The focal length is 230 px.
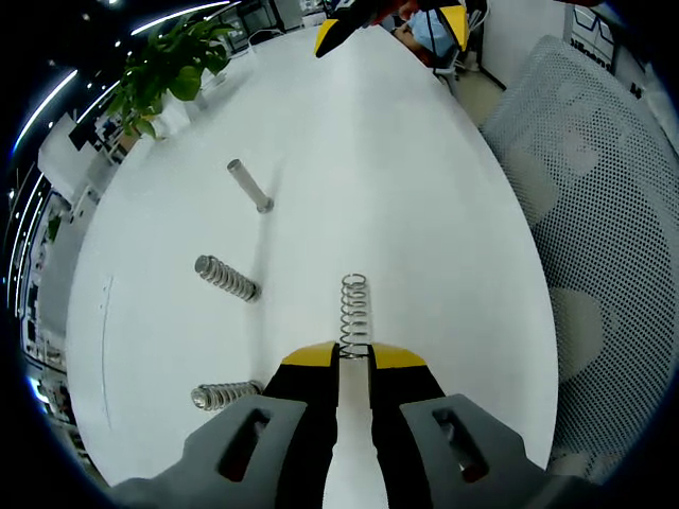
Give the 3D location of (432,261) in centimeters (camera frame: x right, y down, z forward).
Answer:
(5.7, 0.9, 14.7)

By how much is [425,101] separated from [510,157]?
0.135m

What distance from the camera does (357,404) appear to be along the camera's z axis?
0.375 feet

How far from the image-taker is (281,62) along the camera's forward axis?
18.64 inches

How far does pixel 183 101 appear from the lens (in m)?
0.327

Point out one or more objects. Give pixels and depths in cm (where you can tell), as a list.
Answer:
- white table (424,192): 17.3 cm
- potted plant (164,74)
- loose spring (353,308): 14.3 cm
- bare metal pin (249,186): 16.6 cm

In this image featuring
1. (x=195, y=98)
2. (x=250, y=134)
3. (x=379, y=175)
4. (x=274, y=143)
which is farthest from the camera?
(x=195, y=98)

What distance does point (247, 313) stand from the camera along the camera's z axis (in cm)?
15.4

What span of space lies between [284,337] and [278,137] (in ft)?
0.763

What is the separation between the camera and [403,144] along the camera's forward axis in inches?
8.00

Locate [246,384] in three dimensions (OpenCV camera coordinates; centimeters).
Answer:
(-6.8, 9.1, 11.8)

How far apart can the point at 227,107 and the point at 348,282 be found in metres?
0.471

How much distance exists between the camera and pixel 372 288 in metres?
0.147

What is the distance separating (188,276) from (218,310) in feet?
0.197

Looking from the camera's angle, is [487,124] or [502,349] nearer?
[502,349]

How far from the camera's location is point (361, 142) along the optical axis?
214 millimetres

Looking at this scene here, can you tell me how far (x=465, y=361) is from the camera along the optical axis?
114mm

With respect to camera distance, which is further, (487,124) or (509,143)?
(487,124)
